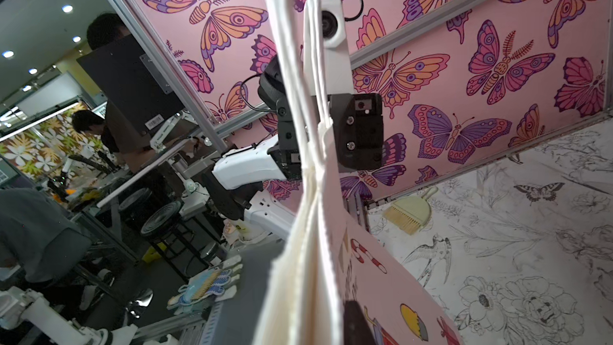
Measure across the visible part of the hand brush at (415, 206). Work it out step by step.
Physical size ≈ 15.3 cm
Opposite edges: (397, 226), (435, 187)
Size in pixels = √((435 − 397)² + (226 − 187)²) = 54 px
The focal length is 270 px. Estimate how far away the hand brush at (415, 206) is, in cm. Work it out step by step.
Distance from the camera = focal length × physical size ÷ size in pixels = 270 × 15.3 ÷ 54 = 76.5 cm
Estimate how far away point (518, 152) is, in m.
0.713
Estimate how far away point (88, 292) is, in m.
2.244
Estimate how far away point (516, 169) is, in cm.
67.8
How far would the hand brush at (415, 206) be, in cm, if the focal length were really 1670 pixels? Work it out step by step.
Distance from the camera = focal length × physical size ÷ size in pixels = 1670 × 15.3 ÷ 54 = 473.2 cm
